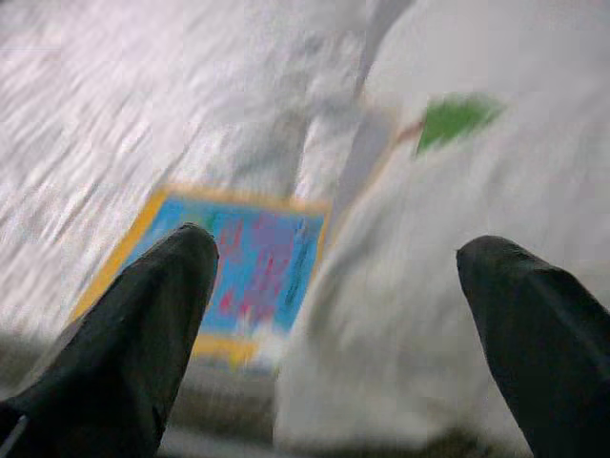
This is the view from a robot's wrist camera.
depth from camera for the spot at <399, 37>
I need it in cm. Approximately 30 centimetres.
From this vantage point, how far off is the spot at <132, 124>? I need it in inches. Approximately 19 inches.
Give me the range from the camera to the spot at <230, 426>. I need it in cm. Approximately 28 centimetres.
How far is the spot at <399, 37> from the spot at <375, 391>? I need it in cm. Approximately 25 centimetres.
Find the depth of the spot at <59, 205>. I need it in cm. Approximately 39 centimetres.
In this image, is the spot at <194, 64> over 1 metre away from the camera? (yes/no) No.
